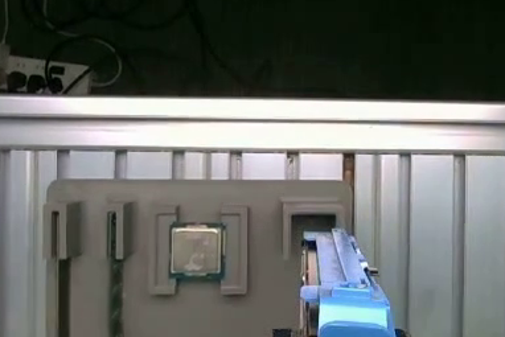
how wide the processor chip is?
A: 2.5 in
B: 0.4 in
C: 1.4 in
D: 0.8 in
C
